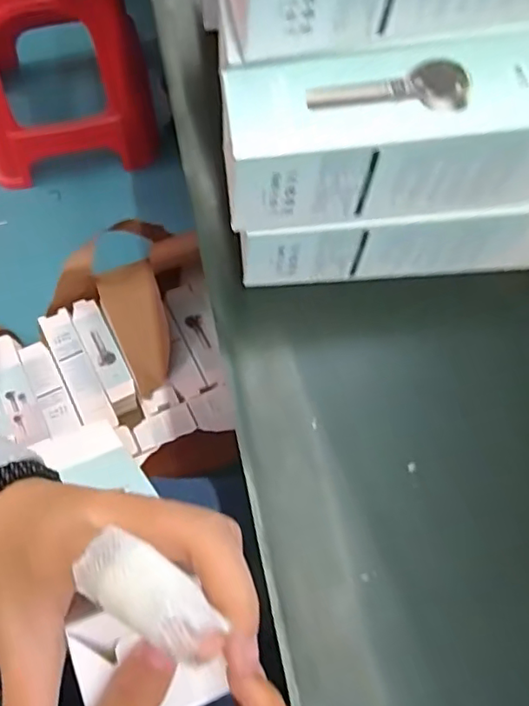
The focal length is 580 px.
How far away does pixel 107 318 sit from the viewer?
1.095 m

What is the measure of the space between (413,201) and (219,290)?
13.1 cm

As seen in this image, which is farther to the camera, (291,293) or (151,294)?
(151,294)

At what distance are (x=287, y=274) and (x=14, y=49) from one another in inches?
57.21

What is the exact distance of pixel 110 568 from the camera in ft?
0.506

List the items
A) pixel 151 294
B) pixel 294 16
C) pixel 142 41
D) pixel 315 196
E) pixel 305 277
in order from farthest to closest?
1. pixel 142 41
2. pixel 151 294
3. pixel 305 277
4. pixel 315 196
5. pixel 294 16

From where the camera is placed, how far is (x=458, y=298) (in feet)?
1.305

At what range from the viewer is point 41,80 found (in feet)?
4.902

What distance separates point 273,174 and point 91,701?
0.245 meters

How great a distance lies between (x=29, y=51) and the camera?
1.452 metres

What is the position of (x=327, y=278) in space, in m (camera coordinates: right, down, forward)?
(0.038, -0.048, 0.389)

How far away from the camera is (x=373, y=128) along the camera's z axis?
11.43 inches

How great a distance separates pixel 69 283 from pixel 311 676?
930 millimetres

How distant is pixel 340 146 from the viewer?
0.285 m

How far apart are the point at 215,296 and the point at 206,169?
0.098 m

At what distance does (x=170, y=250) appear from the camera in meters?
1.085

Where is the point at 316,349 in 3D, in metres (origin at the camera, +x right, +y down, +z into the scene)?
(0.033, -0.002, 0.410)

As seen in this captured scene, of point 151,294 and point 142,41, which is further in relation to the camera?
point 142,41

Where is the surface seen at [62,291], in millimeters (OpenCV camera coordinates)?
(-395, -118, 1088)

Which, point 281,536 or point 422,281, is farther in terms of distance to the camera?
point 422,281

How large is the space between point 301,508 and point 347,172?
182 mm

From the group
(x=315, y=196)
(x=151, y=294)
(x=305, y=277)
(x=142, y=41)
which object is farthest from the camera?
(x=142, y=41)

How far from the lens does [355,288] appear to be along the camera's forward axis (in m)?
0.396
